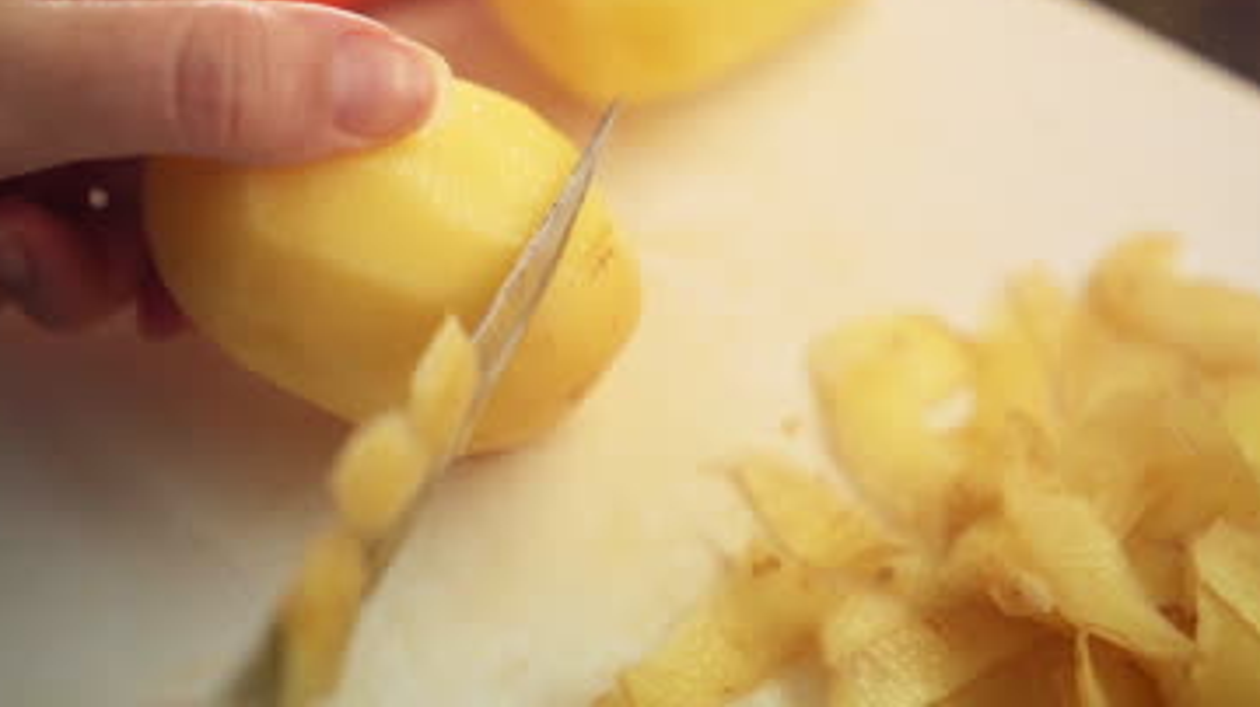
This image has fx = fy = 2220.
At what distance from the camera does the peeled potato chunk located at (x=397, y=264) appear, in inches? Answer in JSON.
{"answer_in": 12.5}

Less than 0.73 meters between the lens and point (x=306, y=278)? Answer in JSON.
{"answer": true}

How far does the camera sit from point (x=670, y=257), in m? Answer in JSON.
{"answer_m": 0.395}

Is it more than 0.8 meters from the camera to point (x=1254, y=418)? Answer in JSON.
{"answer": false}

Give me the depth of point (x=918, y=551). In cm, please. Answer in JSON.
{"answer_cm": 34.3}

